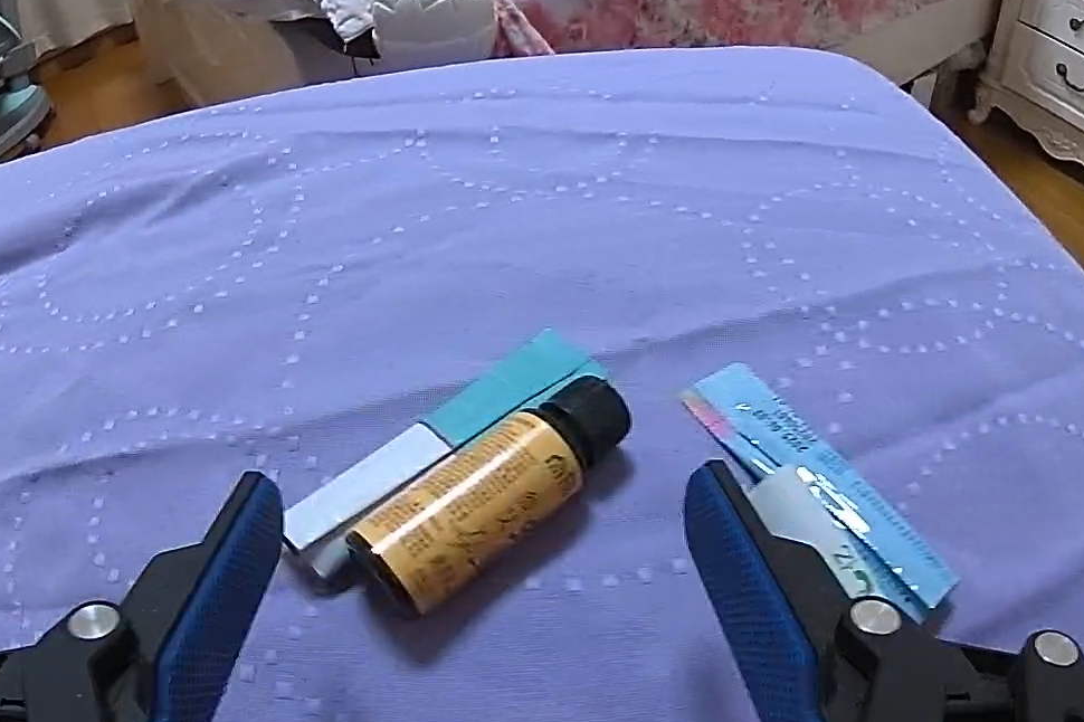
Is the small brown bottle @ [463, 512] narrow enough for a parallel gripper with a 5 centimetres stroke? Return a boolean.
True
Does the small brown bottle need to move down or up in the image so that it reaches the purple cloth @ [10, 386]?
Up
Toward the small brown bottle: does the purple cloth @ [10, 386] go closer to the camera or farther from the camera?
Closer
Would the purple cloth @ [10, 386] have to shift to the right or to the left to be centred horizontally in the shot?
Right
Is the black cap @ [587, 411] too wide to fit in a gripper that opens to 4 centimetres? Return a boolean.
False
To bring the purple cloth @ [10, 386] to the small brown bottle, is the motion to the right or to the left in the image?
Right
